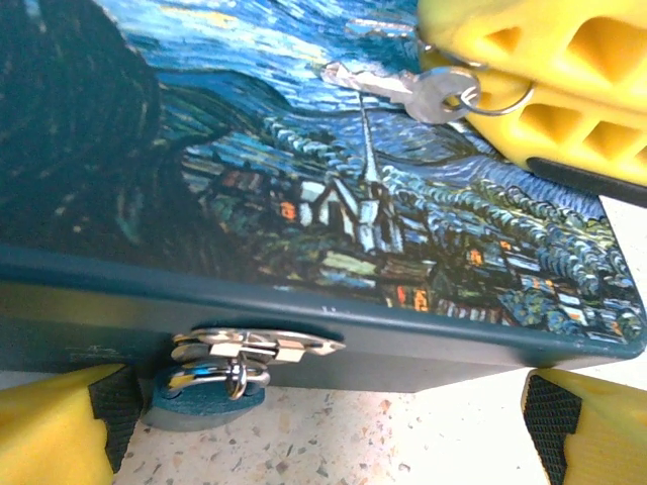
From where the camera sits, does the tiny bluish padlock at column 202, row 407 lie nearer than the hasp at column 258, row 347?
no

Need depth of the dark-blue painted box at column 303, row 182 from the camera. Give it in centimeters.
5.9 centimeters

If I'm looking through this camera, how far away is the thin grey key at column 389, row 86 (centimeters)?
7.4 centimeters

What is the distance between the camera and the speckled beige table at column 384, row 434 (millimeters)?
127 millimeters

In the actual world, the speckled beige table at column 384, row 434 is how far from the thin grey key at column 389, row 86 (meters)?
0.106 meters

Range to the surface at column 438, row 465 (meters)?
0.131 meters

